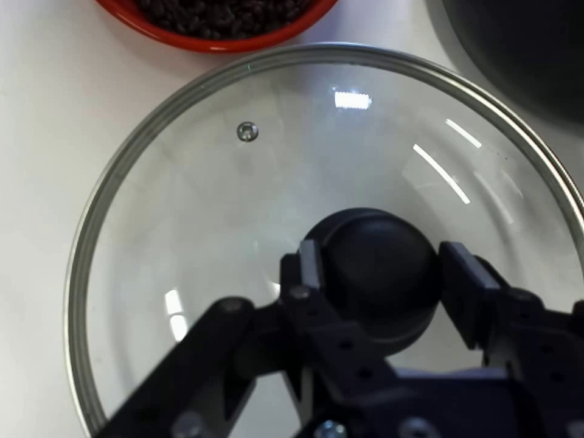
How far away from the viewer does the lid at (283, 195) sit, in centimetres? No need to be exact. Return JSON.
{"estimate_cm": 23}
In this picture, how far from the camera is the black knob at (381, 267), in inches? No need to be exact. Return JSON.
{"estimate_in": 6}
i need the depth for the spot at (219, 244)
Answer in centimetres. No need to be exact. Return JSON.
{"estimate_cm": 23}
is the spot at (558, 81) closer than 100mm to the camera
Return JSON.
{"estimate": false}
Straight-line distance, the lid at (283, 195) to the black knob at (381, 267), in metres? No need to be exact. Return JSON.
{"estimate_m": 0.09}
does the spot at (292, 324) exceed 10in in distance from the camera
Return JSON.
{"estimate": false}
